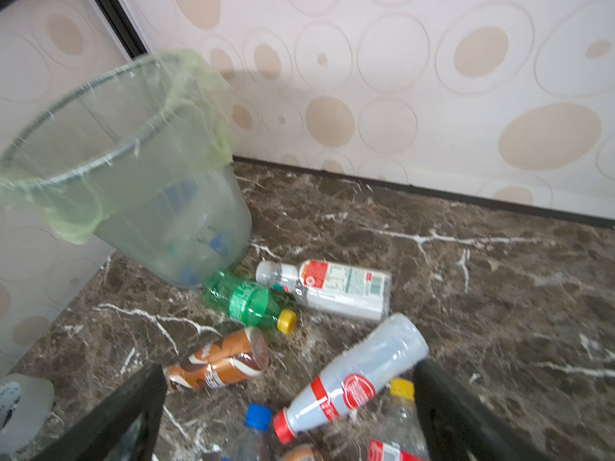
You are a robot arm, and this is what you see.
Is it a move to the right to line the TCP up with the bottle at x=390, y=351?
Yes

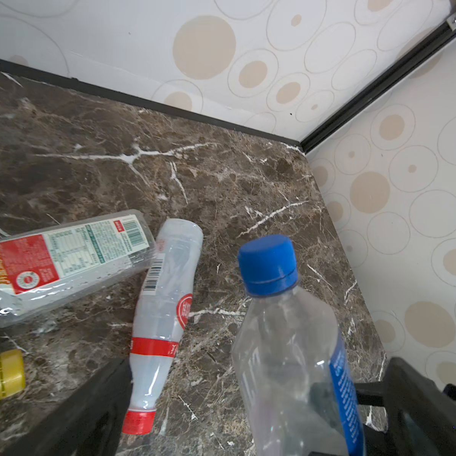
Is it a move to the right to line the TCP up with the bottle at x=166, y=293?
No

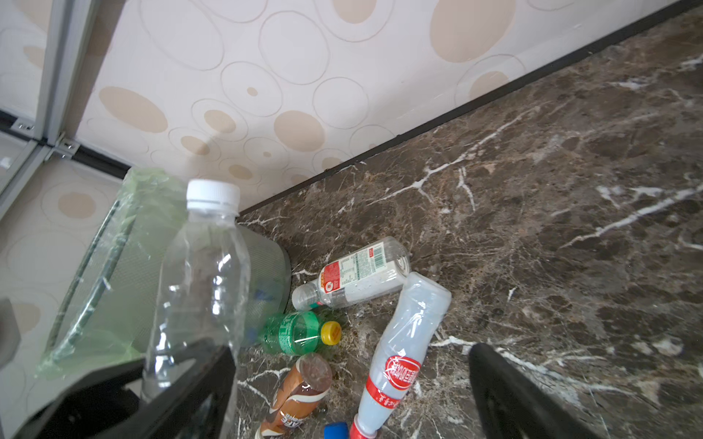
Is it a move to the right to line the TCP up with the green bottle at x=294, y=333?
No

